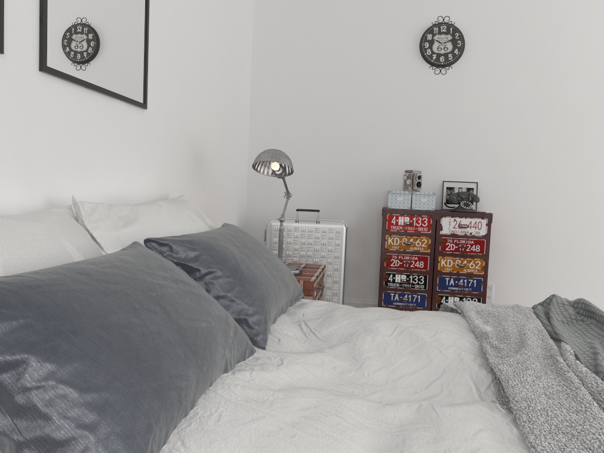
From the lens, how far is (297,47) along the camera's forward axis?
4028 mm

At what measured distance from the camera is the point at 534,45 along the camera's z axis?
3.79 metres

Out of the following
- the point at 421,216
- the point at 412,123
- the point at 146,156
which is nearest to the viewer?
the point at 146,156

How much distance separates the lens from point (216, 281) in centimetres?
163

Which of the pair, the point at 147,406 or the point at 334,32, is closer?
the point at 147,406

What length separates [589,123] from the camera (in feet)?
12.4

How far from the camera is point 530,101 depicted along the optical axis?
3.82 m

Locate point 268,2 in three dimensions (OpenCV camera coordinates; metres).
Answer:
(-0.26, -1.73, 4.04)

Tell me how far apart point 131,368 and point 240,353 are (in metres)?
0.52

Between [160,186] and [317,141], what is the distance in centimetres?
181

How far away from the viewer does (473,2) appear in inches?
151

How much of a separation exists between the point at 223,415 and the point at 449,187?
3240mm

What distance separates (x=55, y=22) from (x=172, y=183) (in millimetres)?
1100

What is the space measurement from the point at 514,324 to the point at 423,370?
574mm

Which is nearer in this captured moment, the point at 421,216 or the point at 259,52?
the point at 421,216

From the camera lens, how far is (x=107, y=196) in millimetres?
2003

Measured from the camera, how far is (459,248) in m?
3.68

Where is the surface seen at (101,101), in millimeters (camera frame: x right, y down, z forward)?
(-739, -461, 1925)

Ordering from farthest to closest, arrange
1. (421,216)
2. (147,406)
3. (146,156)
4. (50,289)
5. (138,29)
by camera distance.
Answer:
(421,216)
(146,156)
(138,29)
(50,289)
(147,406)

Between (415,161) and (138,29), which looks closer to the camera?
(138,29)

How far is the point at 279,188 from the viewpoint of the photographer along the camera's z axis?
4114mm

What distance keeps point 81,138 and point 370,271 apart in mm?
2671

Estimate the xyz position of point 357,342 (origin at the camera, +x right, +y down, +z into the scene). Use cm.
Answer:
(18, 37, 168)
